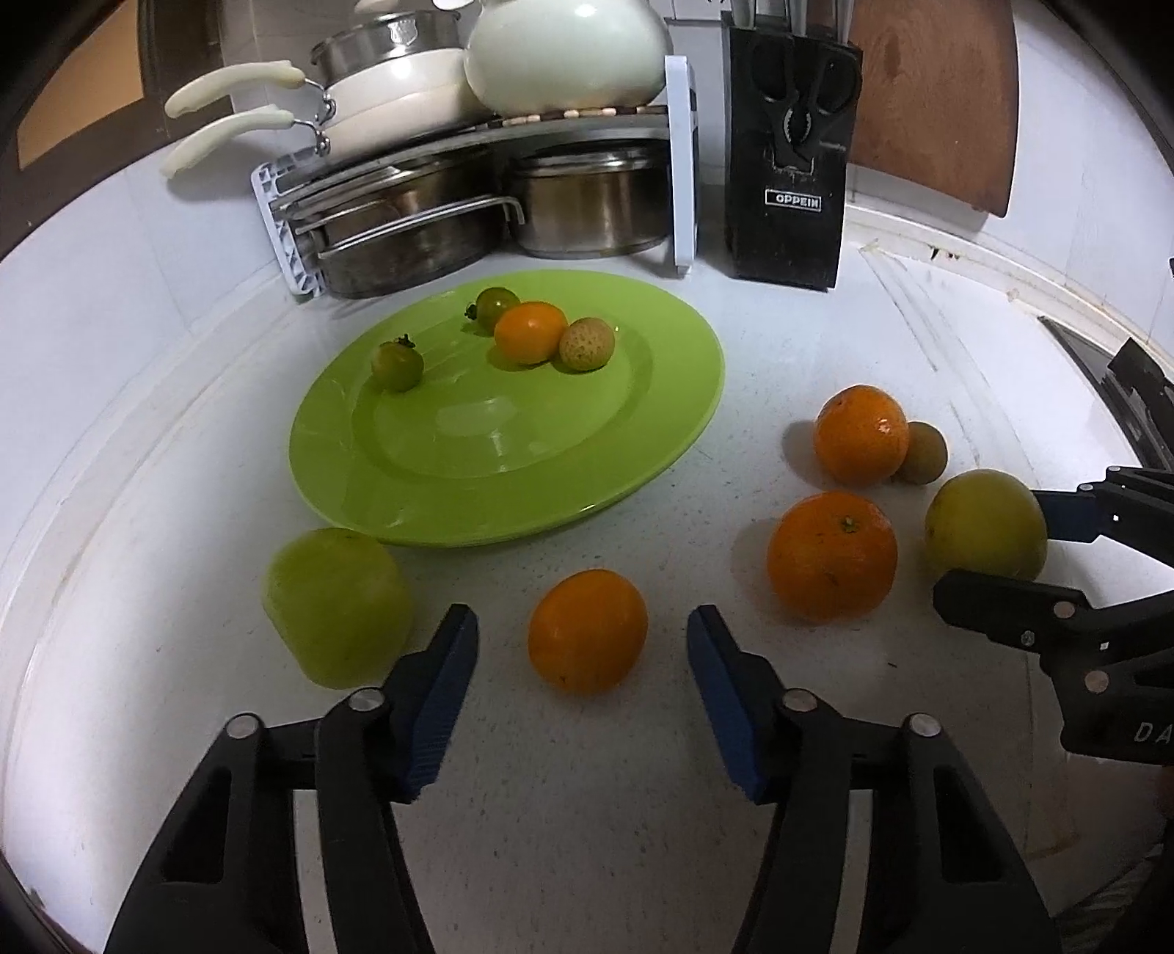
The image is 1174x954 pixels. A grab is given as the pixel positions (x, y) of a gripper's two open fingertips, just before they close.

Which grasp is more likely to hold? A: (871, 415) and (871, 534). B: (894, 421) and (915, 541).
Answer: A

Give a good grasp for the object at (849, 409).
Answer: [[781, 450], [916, 469]]

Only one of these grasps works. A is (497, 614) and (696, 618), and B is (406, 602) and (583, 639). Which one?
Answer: A

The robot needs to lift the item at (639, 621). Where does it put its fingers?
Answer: [[499, 663], [684, 623]]

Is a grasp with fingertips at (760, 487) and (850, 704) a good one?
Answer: Yes

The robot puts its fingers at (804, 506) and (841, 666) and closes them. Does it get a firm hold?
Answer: Yes

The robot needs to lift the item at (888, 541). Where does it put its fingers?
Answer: [[745, 529], [897, 633]]

